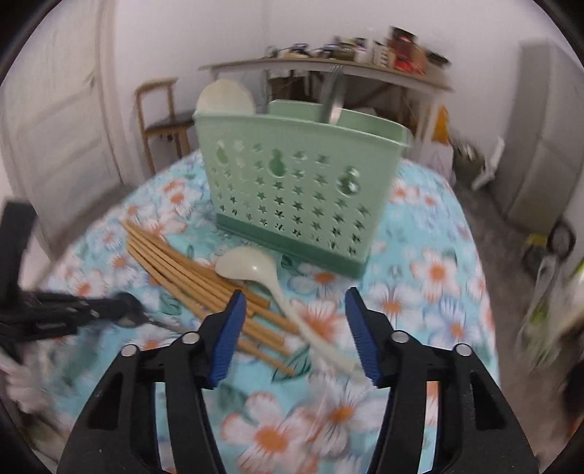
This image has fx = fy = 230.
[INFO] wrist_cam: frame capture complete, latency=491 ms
I want to know how far the surface at 235,222 is from the camera. Use cm. A rough figure will do. Digits only.
25
whats closer to the camera the holder seen at 299,182 or the surface at 238,411
surface at 238,411
Which one is more distant from the lens: the chopsticks seen at 204,288 or the surface at 420,258?
surface at 420,258
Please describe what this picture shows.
Black gripper fingers reach over a flower-patterned table holding wooden sticks, a white spoon and a green container, while another gripper holds a dark utensil at the left and furniture is blurred behind.
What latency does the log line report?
491 ms
Can you tell how far the cream spoon seen at 248,266 is from the camera, in cm? A rough figure will do. Digits only.
20
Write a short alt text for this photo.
A robot gripper's view of a green container, pale spoons and wooden chopsticks on a floral tablecloth.
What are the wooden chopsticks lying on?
The wooden chopsticks are lying on a light blue tablecloth with a floral pattern.
